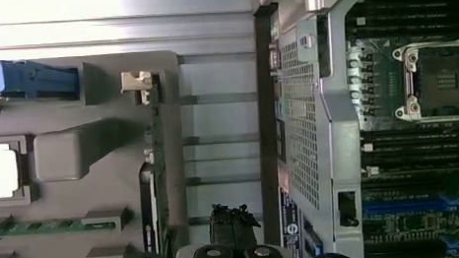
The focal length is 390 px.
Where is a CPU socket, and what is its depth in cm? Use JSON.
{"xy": [446, 74], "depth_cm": 36.4}
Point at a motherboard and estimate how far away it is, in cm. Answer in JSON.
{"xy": [437, 57], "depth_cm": 36.3}
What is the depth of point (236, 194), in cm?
38.3
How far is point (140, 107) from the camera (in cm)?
37.3
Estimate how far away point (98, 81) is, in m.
0.37
